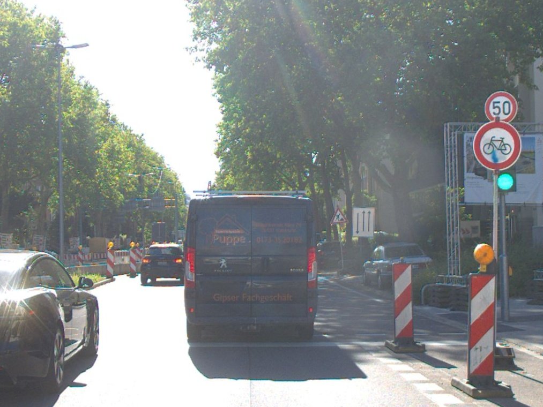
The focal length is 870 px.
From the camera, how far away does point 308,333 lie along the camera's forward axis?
13.2m

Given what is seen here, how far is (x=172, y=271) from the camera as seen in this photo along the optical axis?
102ft

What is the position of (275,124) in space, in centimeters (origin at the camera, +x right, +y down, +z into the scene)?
(16, -321, 3706)

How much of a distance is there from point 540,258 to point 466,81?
1313 cm

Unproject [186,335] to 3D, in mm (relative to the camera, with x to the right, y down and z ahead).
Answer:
(-1388, 2042, 13962)

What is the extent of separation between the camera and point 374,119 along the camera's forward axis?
1578 inches

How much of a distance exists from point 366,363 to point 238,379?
1966 mm

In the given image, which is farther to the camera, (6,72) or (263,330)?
(6,72)

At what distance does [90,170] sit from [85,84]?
6948 mm

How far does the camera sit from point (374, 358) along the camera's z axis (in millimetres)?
11231

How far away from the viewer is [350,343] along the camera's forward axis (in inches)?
504

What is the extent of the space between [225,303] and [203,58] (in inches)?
1033

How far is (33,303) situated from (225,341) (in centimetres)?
547

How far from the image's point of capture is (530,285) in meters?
21.1

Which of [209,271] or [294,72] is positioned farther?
[294,72]

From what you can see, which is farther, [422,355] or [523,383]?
[422,355]

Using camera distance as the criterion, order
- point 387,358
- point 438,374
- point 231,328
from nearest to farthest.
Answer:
point 438,374
point 387,358
point 231,328

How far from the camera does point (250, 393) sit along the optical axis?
843cm

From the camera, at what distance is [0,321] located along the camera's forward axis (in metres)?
7.59

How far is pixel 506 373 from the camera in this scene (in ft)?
32.8

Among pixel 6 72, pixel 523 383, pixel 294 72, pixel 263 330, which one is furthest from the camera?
pixel 6 72

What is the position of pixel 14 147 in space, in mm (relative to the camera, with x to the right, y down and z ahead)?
(-18416, -3865, 61824)

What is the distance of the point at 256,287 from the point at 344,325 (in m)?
3.48
